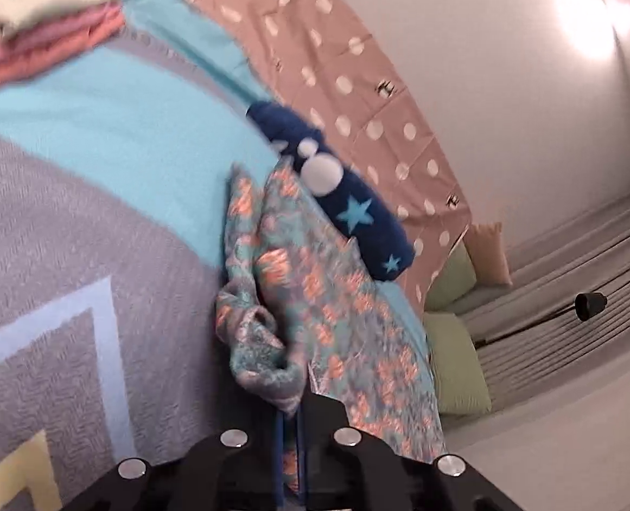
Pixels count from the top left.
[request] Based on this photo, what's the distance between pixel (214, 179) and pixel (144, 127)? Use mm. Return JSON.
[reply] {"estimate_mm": 67}
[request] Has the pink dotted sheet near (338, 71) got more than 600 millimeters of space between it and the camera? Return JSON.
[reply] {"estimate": true}
